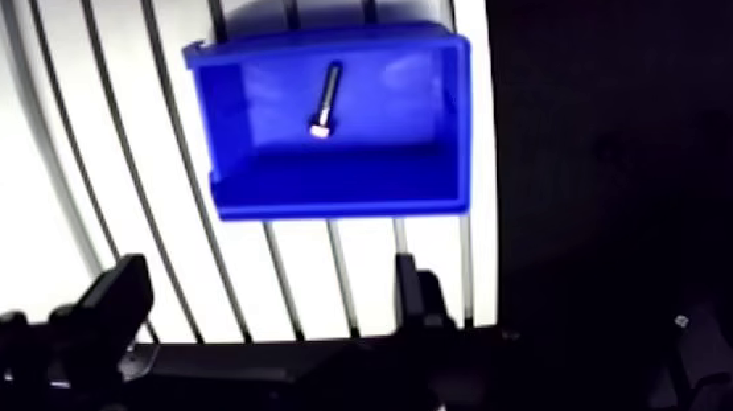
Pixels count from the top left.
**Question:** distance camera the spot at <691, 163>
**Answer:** approx. 129.2 cm

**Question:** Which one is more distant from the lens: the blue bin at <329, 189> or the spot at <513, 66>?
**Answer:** the spot at <513, 66>

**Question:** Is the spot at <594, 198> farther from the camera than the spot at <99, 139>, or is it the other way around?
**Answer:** the spot at <594, 198>

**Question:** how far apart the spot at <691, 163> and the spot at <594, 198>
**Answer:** approx. 34.3 cm

